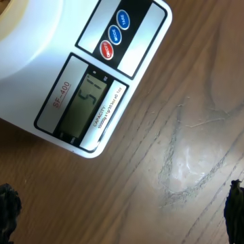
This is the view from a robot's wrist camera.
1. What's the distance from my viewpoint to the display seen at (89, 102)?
It's 18.6 cm away.
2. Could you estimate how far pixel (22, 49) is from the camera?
About 15.8 cm from the camera.
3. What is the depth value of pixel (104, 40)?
18.2 cm from the camera.
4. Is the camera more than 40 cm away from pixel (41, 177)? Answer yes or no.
No.
